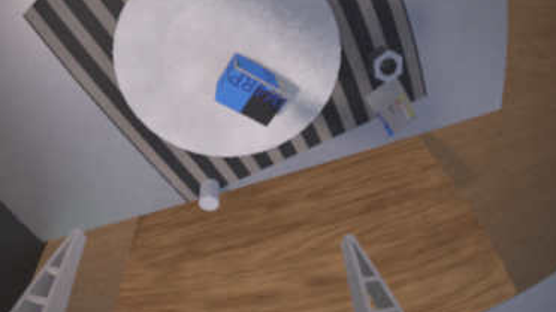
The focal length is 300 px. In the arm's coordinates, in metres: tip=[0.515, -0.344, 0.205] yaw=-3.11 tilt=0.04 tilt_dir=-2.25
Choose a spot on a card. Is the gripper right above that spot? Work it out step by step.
Card: pixel (392, 106)
Where the gripper would land: (223, 44)
Error right in the image ≈ 0.234 m
Error up in the image ≈ -0.073 m
Image right, in the arm's axes = (cos(yaw), sin(yaw)) = (cos(-3.11), sin(-3.11)) = (-1.000, -0.032)
Image up, in the arm's axes = (-sin(yaw), cos(yaw)) = (0.032, -1.000)
Move = error right × image right + error up × image up = 0.234 × (-1.000, -0.032) + (-0.073) × (0.032, -1.000) = (-0.236, 0.066) m
New position = tip + move = (0.515, -0.344) + (-0.236, 0.066) = (0.279, -0.278) m
Length of the move = √((-0.236)² + 0.066²) = 0.245 m
Lined up (within 0.02 m)? 0.245 ≥ 0.02, so no
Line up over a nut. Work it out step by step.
Nut: pixel (392, 66)
Where the gripper would land: (223, 44)
Error right in the image ≈ 0.213 m
Error up in the image ≈ -0.012 m
Image right, in the arm's axes = (cos(yaw), sin(yaw)) = (cos(-3.11), sin(-3.11)) = (-1.000, -0.032)
Image up, in the arm's axes = (-sin(yaw), cos(yaw)) = (0.032, -1.000)
Move = error right × image right + error up × image up = 0.213 × (-1.000, -0.032) + (-0.012) × (0.032, -1.000) = (-0.213, 0.005) m
New position = tip + move = (0.515, -0.344) + (-0.213, 0.005) = (0.302, -0.339) m
Length of the move = √((-0.213)² + 0.005²) = 0.213 m
Lined up already (within 0.02 m)? 0.213 ≥ 0.02, so no
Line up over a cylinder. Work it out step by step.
Cylinder: pixel (209, 194)
Where the gripper would land: (223, 44)
Error right in the image ≈ -0.021 m
Error up in the image ≈ -0.206 m
Image right, in the arm's axes = (cos(yaw), sin(yaw)) = (cos(-3.11), sin(-3.11)) = (-1.000, -0.032)
Image up, in the arm's axes = (-sin(yaw), cos(yaw)) = (0.032, -1.000)
Move = error right × image right + error up × image up = -0.021 × (-1.000, -0.032) + (-0.206) × (0.032, -1.000) = (0.014, 0.207) m
New position = tip + move = (0.515, -0.344) + (0.014, 0.207) = (0.529, -0.137) m
Length of the move = √(0.014² + 0.207²) = 0.207 m
Lined up already (within 0.02 m)? 0.207 ≥ 0.02, so no
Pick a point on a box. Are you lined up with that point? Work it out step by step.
Box: pixel (251, 90)
Where the gripper would land: (223, 44)
Error right in the image ≈ 0.031 m
Error up in the image ≈ -0.036 m
Image right, in the arm's axes = (cos(yaw), sin(yaw)) = (cos(-3.11), sin(-3.11)) = (-1.000, -0.032)
Image up, in the arm's axes = (-sin(yaw), cos(yaw)) = (0.032, -1.000)
Move = error right × image right + error up × image up = 0.031 × (-1.000, -0.032) + (-0.036) × (0.032, -1.000) = (-0.032, 0.035) m
New position = tip + move = (0.515, -0.344) + (-0.032, 0.035) = (0.483, -0.309) m
Length of the move = √((-0.032)² + 0.035²) = 0.047 m
Lined up (within 0.02 m)? 0.047 ≥ 0.02, so no
